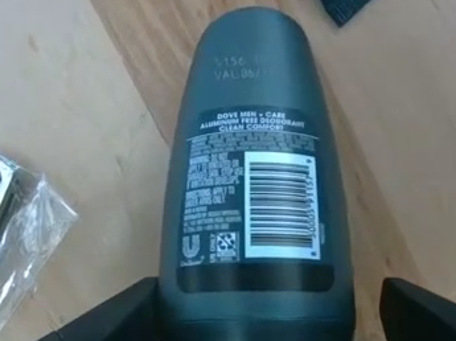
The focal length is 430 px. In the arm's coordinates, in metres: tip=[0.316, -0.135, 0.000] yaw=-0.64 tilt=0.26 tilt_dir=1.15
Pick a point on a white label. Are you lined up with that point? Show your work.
White label: pixel (280, 173)
Where the gripper would land: (280, 296)
Offset right in the picture ≈ 0.000 m
Offset up in the picture ≈ 0.031 m
Picture right, in the arm's axes = (cos(yaw), sin(yaw)) = (cos(-0.64), sin(-0.64)) = (0.802, -0.597)
Picture up, in the arm's axes = (-sin(yaw), cos(yaw)) = (0.597, 0.802)
Move = offset right · picture right + offset up · picture up = 0.000 · (0.802, -0.597) + 0.031 · (0.597, 0.802) = (0.019, 0.025) m
New position = tip + move = (0.316, -0.135) + (0.019, 0.025) = (0.335, -0.110) m
Distance to move = √(0.019² + 0.025²) = 0.031 m
Lined up (within 0.02 m)? 0.031 ≥ 0.02, so no
